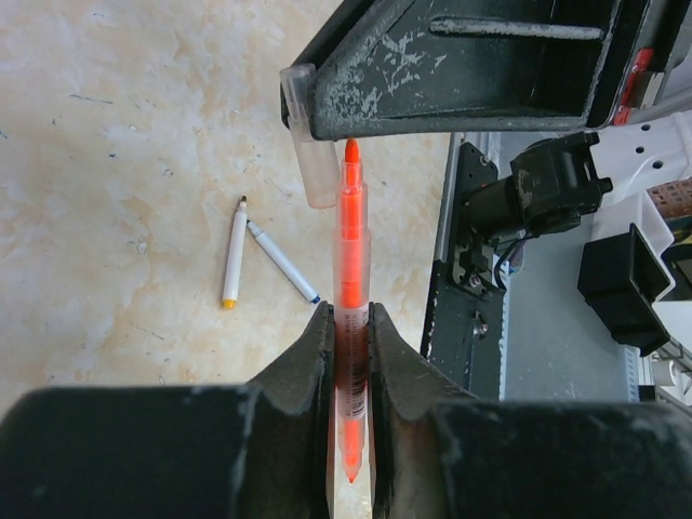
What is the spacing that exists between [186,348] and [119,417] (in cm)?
26.2

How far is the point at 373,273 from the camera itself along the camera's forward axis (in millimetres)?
396

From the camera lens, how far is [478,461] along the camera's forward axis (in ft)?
0.10

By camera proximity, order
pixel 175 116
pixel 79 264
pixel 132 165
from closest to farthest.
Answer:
pixel 79 264, pixel 132 165, pixel 175 116

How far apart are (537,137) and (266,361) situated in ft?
1.89

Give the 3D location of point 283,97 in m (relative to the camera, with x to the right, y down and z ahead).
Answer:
(-0.016, -0.037, 0.097)

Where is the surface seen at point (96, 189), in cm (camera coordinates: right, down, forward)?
(-16.0, -4.4, 26.3)

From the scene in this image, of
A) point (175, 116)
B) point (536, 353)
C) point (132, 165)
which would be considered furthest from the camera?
point (536, 353)

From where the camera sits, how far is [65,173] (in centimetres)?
25.4

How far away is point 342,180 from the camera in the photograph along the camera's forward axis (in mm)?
101

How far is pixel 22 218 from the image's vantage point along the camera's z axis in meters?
0.23

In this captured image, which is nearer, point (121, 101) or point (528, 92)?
point (528, 92)

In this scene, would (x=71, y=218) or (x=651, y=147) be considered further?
(x=651, y=147)

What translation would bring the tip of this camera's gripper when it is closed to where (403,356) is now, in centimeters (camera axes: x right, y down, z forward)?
(1.1, 0.3, -5.1)

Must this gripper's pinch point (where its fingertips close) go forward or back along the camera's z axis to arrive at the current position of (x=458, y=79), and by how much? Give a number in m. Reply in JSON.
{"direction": "back", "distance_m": 0.043}

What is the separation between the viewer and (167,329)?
0.27 metres

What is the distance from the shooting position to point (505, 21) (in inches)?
4.09

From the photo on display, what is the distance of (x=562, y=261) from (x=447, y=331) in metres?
0.31

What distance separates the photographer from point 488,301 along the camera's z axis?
0.49 metres

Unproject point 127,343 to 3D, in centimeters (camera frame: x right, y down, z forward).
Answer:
(-13.6, 5.0, 25.4)

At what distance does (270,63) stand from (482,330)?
13.65 inches

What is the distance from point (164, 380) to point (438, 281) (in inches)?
11.21

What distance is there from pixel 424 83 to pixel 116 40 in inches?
11.25

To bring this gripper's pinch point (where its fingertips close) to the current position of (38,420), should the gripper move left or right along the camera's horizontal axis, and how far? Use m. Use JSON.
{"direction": "left", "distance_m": 0.026}

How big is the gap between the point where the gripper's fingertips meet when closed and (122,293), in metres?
0.18

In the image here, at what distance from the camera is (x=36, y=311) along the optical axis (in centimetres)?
23.0
